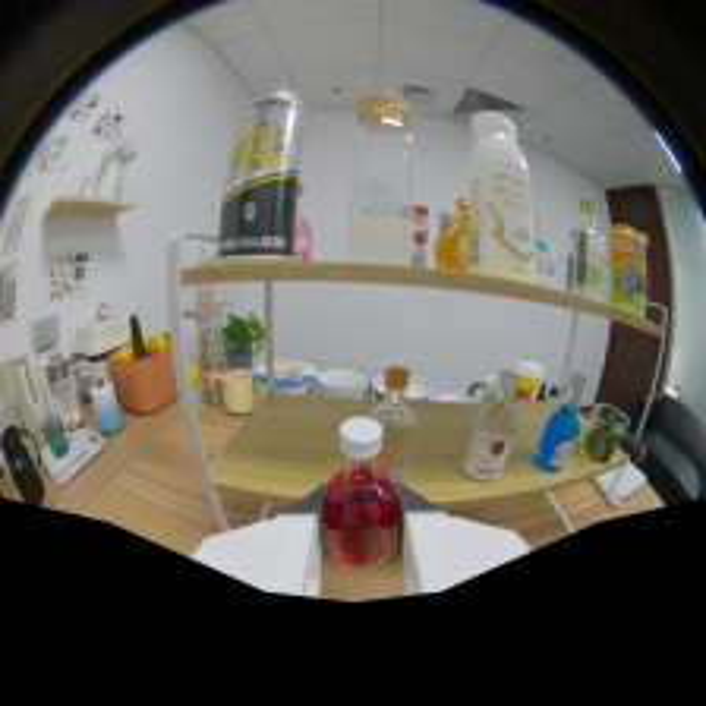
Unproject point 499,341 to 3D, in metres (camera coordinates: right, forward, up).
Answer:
(1.186, 2.013, 0.105)

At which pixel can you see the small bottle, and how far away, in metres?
[360, 509], 0.093 metres

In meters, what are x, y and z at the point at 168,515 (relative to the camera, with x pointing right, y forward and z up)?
(-0.274, 0.283, -0.238)

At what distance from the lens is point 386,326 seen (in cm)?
201.6

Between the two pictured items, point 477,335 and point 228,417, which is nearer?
point 228,417

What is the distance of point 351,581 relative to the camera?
23.8 centimetres

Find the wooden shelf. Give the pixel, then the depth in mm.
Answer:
(411, 278), 145 mm

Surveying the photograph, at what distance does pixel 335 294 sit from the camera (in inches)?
77.41

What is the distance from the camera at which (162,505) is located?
0.296 meters

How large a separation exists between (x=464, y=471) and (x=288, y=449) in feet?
0.550

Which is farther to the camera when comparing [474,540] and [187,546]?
[187,546]

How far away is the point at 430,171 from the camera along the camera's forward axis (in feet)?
5.554

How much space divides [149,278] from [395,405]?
1192 millimetres

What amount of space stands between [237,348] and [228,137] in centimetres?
138.5

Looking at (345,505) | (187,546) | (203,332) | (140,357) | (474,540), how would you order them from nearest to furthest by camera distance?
(474,540) → (345,505) → (187,546) → (140,357) → (203,332)

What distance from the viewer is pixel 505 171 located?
13.5cm

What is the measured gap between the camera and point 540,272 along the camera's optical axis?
0.250m

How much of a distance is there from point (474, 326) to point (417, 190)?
1126 millimetres

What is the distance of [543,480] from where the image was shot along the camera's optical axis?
0.635 ft
